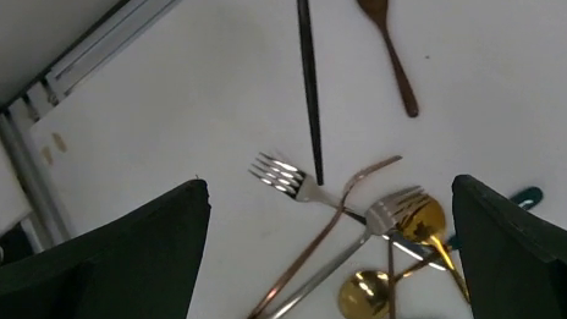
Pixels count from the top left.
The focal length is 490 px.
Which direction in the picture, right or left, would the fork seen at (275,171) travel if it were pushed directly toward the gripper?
right

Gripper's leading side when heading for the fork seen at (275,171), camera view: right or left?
left

